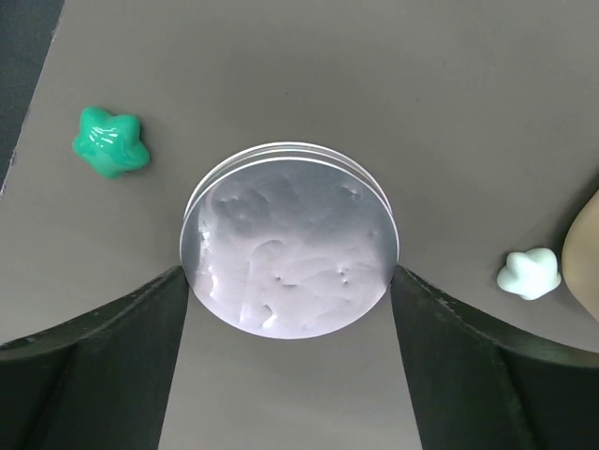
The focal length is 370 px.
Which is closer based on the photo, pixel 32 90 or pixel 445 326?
pixel 445 326

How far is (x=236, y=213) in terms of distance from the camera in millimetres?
126

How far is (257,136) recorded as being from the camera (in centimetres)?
12.8

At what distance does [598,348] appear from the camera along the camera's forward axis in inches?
7.39

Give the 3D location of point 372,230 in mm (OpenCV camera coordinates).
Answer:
(26, 1, 132)

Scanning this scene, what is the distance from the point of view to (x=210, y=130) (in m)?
0.126

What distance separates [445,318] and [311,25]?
0.306 ft

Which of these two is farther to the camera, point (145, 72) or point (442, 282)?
point (442, 282)

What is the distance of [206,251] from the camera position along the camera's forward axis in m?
0.133

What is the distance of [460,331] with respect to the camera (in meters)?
0.087

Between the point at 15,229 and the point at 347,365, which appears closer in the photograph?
the point at 15,229

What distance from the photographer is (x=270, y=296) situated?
0.467ft

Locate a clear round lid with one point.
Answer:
[290,235]

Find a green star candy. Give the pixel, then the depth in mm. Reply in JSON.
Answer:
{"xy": [112, 141], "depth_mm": 117}

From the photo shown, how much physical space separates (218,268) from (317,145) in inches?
2.26

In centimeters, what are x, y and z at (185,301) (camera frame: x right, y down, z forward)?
(-4.5, 2.9, 14.4)

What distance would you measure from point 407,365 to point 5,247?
0.539ft

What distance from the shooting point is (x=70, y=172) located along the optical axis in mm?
133

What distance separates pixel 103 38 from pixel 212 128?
41mm
